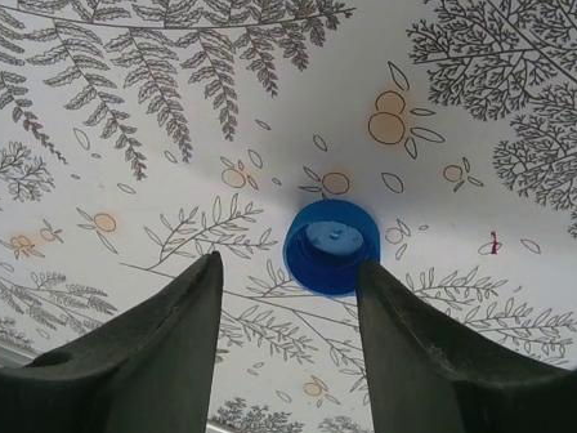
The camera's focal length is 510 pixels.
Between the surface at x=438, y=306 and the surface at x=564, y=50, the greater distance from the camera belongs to the surface at x=438, y=306.
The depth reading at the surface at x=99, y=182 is eighteen centimetres.
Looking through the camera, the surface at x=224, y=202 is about seventeen centimetres away.
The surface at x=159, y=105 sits sixteen centimetres from the camera.
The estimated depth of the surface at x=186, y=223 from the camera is eighteen centimetres.
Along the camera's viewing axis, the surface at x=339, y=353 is twenty centimetres out.
